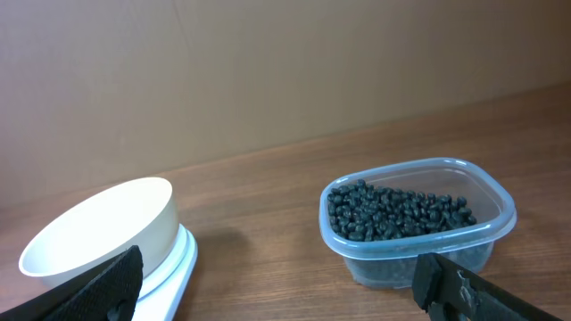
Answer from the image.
> Relative distance to fingertips: is the bowl at (379, 259) or the small scale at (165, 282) closer?
The bowl
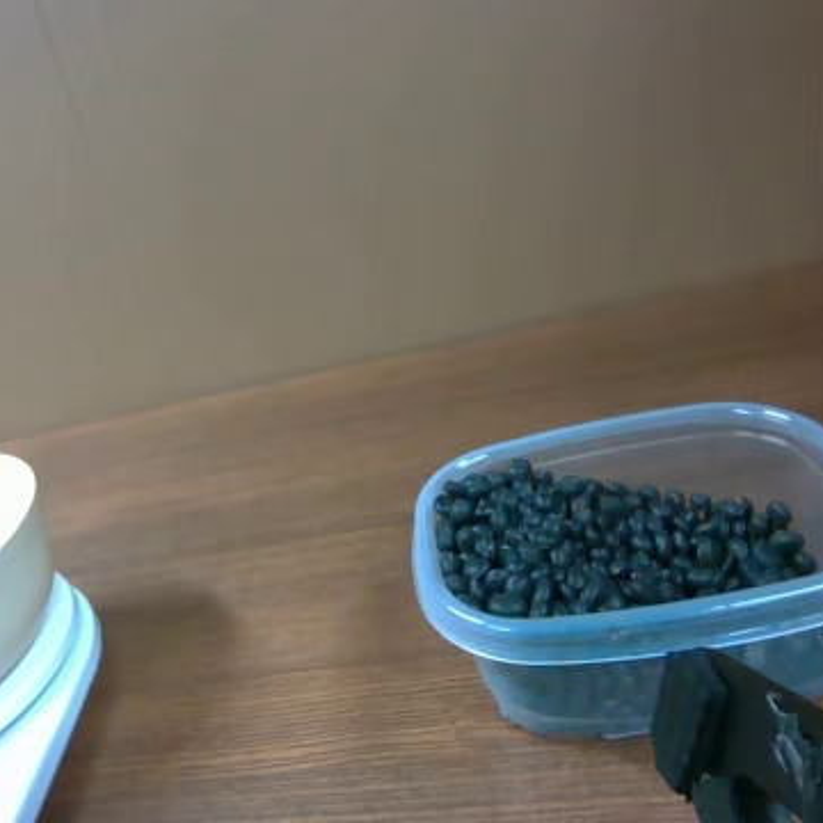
> Relative distance to fingertips: is the small scale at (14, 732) or the bowl at (568, 666) closer?
The bowl
